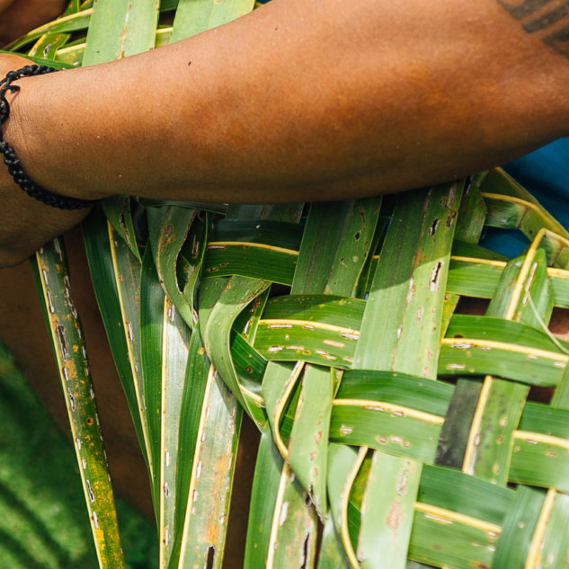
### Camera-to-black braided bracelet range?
Roughly 48.6 cm.

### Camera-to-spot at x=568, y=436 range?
Roughly 40.8 cm.

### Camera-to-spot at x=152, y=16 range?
Roughly 54.4 cm.

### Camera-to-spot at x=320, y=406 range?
Roughly 44.2 cm.

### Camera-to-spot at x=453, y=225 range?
Roughly 45.9 cm.

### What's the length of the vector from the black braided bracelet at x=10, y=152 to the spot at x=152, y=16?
10.9 cm

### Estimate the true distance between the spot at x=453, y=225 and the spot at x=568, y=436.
It comes to 10.4 cm.

